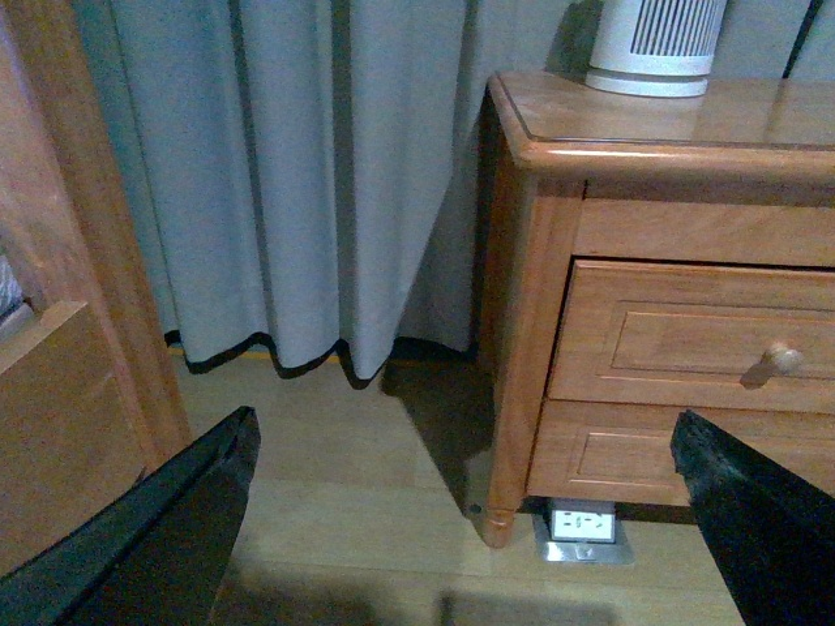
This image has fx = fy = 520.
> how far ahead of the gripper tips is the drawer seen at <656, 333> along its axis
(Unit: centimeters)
About 30.9 centimeters along the axis.
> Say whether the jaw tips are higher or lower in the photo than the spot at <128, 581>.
The jaw tips are higher in the photo.
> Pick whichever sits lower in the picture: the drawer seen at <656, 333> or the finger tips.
The finger tips are lower in the picture.
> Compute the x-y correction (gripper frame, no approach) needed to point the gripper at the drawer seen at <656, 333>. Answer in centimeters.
Shift 20.1 centimeters right and 16.7 centimeters down.
